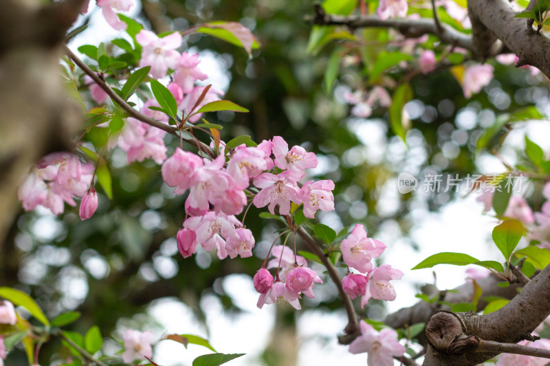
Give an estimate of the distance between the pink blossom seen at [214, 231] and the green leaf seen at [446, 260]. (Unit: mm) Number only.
180
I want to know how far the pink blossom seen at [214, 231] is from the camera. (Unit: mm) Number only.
530
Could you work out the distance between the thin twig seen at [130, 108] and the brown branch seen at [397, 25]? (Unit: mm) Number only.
411
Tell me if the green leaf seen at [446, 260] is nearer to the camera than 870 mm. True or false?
True.
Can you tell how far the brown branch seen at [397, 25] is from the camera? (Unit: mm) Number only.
808
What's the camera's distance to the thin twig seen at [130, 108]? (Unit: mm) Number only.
505
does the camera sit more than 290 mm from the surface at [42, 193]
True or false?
True.
